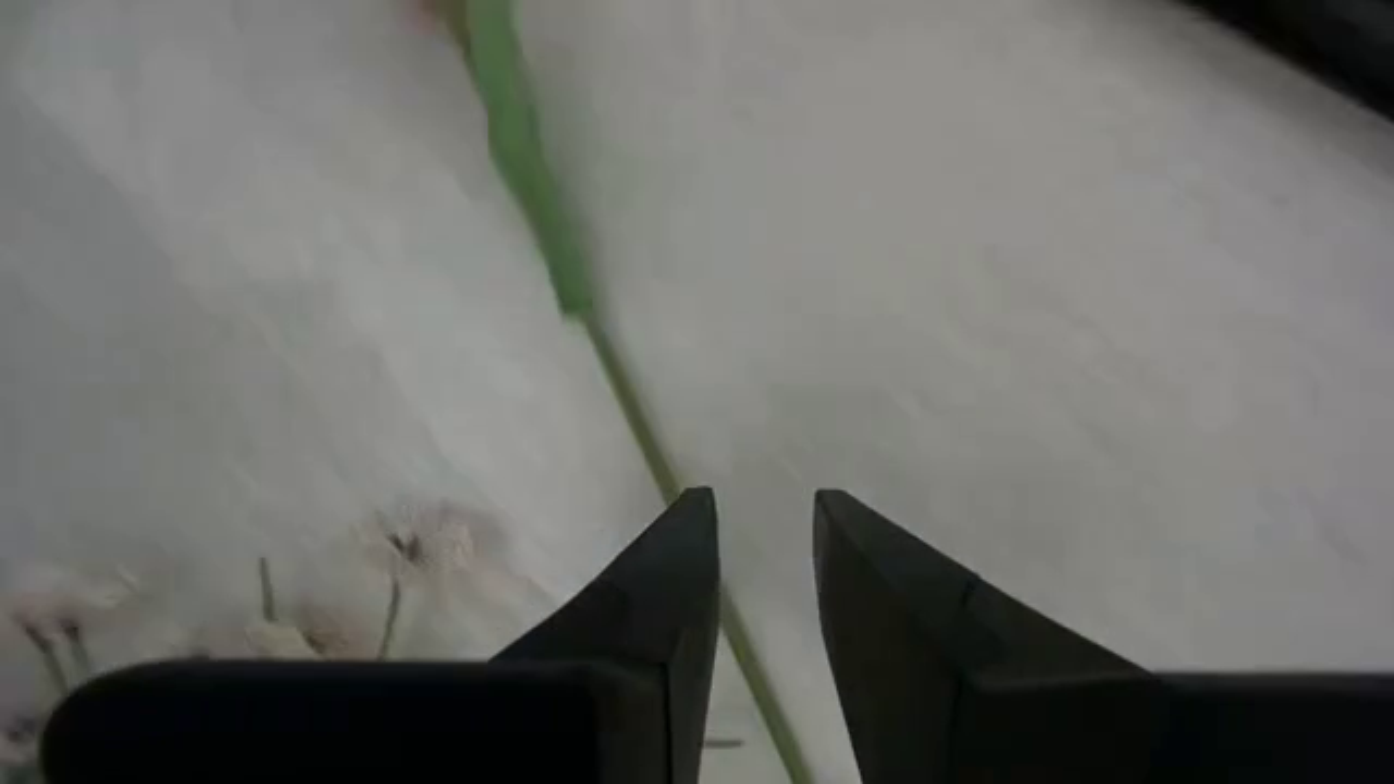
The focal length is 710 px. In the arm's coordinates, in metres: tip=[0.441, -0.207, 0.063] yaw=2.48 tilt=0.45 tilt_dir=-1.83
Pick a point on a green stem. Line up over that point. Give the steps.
Green stem: pixel (395, 602)
Spot straight below the gripper: (795, 485)
Gap right in the image ~ -0.104 m
Gap up in the image ~ -0.031 m
Image right, in the arm's axes = (cos(yaw), sin(yaw)) = (cos(2.48), sin(2.48)) = (-0.789, 0.614)
Image up, in the arm's axes = (-sin(yaw), cos(yaw)) = (-0.614, -0.789)
Move = gap right * image right + gap up * image up = -0.104 * (-0.789, 0.614) + (-0.031) * (-0.614, -0.789) = (0.101, -0.039) m
Goal = tip + move = (0.441, -0.207) + (0.101, -0.039) = (0.542, -0.246) m
Distance to move = sqrt(0.101**2 + (-0.039)**2) = 0.108 m
Already lined up (within 0.02 m)? 0.108 >= 0.02, so no
